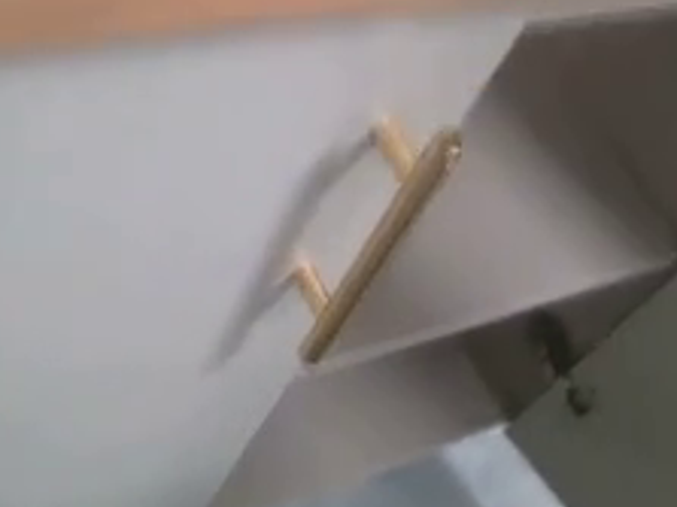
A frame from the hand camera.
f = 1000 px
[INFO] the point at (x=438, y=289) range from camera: 684 mm
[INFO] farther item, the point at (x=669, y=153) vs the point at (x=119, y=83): The point at (x=669, y=153)
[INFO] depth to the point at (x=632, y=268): 775 mm
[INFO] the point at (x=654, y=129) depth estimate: 791 mm
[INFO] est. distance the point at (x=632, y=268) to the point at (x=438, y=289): 180 mm
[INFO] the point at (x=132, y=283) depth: 367 mm
